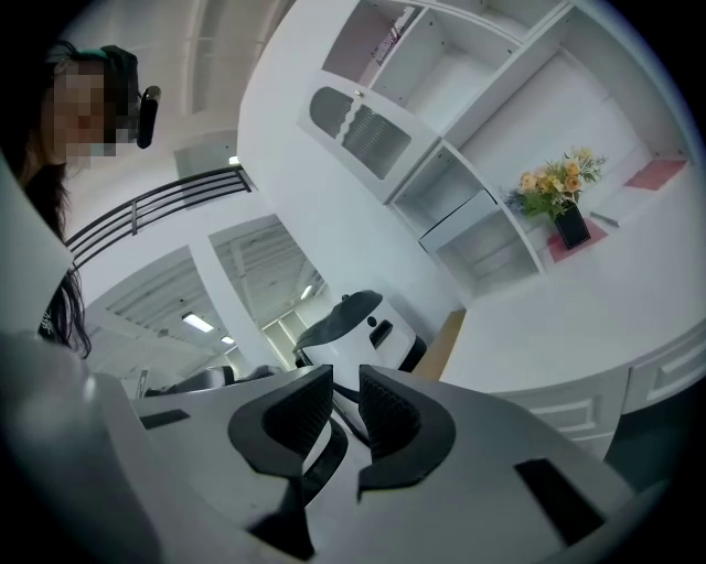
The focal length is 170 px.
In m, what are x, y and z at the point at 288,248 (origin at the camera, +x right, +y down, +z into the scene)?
(-1.188, -0.653, 2.983)

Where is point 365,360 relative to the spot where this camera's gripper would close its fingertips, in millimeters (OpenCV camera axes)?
(69, 300, 613)

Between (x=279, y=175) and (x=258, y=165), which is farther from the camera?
(x=258, y=165)

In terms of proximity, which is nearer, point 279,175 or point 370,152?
point 370,152

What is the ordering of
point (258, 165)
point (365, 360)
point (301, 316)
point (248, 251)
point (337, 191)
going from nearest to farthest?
point (365, 360)
point (337, 191)
point (258, 165)
point (248, 251)
point (301, 316)

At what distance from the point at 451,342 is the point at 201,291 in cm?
356.2

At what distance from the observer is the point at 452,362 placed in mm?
398

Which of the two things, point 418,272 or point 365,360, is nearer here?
point 365,360

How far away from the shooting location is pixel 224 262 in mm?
2034

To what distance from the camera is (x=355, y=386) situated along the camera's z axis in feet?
2.30

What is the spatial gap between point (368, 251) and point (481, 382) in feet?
3.15

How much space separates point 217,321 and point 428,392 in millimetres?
5166

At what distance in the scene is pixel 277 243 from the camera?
2.64 meters

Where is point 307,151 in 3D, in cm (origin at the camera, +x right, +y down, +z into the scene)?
(-33.4, -98.5, 103.7)

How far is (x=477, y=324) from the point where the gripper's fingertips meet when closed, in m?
0.54

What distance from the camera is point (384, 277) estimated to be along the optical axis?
1.13 m

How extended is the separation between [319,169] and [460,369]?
1352 millimetres

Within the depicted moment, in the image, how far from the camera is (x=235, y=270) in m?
2.37

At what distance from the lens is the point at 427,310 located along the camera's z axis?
1.00 metres

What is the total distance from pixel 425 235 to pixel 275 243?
2615mm

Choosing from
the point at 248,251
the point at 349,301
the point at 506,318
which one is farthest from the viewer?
the point at 248,251

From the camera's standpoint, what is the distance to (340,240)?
1.26 meters

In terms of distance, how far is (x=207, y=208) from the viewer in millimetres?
1502

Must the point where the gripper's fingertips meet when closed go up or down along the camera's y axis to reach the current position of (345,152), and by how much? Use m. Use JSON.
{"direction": "up", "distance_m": 0.595}

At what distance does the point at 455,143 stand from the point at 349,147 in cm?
40.8

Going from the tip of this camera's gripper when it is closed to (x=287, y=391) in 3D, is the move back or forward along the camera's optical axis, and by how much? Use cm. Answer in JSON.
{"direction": "back", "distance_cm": 3.6}

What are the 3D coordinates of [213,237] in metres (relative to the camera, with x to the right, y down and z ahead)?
(-1.486, -0.494, 1.463)
